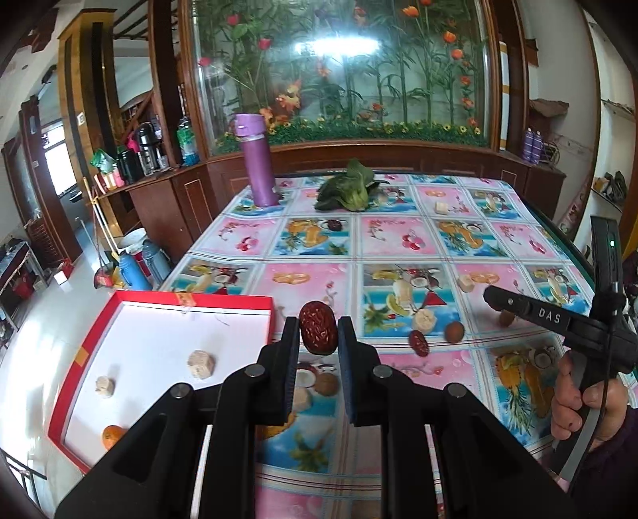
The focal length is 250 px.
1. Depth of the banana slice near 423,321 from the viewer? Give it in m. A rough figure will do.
roughly 0.25 m
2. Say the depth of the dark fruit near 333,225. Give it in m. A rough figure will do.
roughly 0.44 m
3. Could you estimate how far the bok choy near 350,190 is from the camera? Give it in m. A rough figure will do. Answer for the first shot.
roughly 0.46 m
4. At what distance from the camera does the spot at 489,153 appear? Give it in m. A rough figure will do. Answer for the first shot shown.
roughly 1.09 m
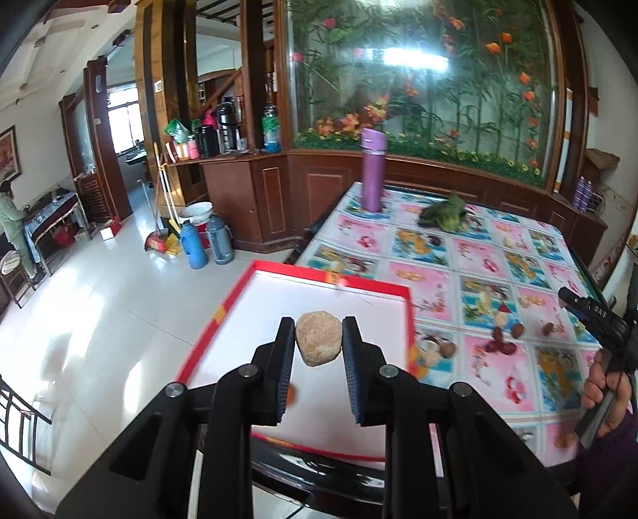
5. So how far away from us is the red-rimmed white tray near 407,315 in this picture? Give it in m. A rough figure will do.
roughly 0.34 m
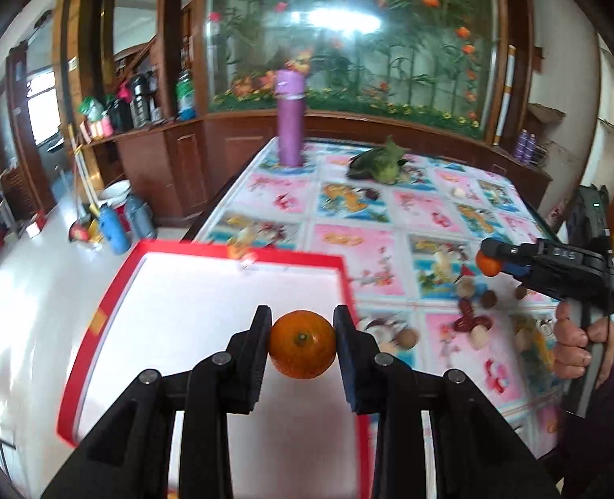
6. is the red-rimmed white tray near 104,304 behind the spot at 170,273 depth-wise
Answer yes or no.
no
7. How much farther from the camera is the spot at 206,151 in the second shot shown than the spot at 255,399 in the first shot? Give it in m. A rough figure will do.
1.39 m
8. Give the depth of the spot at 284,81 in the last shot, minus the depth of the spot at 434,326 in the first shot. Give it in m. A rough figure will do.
0.16 m
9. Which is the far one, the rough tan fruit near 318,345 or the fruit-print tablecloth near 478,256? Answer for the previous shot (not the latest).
the fruit-print tablecloth
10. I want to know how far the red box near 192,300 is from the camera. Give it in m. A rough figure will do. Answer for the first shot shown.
roughly 0.28 m
